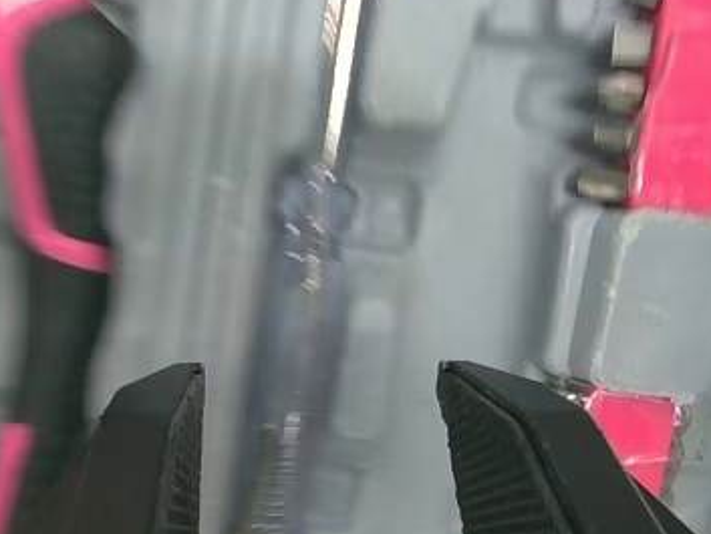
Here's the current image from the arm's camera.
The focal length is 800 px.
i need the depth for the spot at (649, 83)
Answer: 133 mm.
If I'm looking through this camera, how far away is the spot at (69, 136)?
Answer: 117 mm.
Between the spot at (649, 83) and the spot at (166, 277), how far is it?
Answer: 82 mm.
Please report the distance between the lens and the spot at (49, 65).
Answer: 115 mm.
